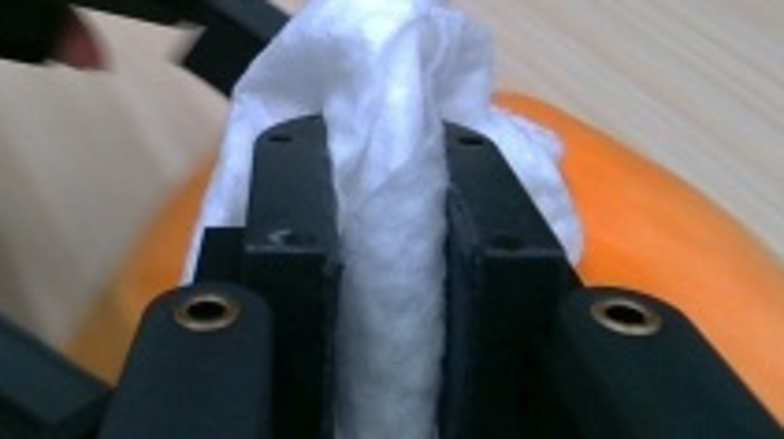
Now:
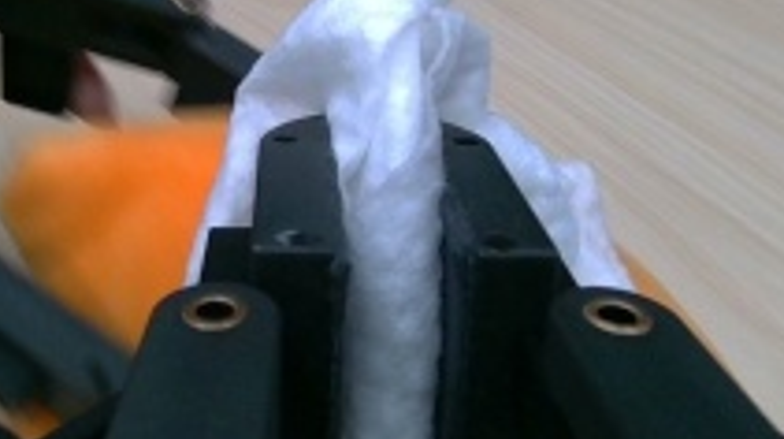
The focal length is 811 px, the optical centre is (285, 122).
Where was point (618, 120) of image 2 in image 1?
[599, 94]
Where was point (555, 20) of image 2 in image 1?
out of view
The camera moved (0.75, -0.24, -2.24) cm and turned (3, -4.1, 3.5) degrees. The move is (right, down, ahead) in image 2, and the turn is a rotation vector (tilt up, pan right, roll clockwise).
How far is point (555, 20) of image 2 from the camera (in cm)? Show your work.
Match in image 1: out of view, so can't triangulate
Depth ≈ 37.2 cm
